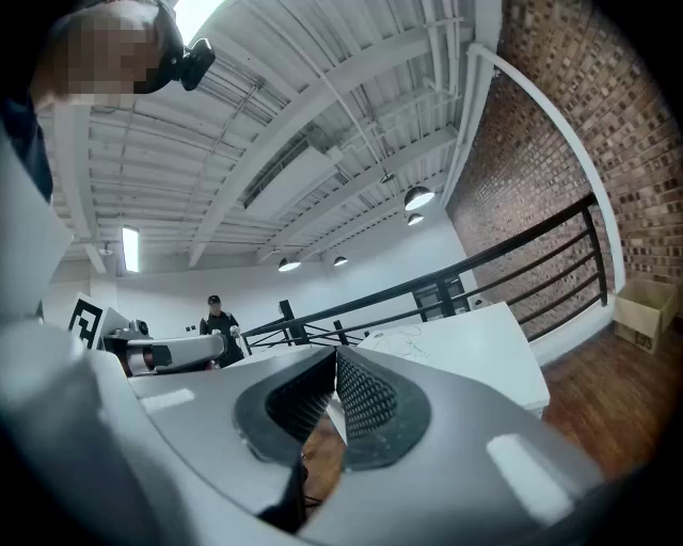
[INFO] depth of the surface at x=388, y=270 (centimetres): 572.0
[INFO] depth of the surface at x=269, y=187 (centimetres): 183.3
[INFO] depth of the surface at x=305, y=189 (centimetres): 219.7
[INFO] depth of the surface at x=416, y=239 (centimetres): 529.5
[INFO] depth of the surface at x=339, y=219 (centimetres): 445.7
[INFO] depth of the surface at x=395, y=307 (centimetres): 536.3
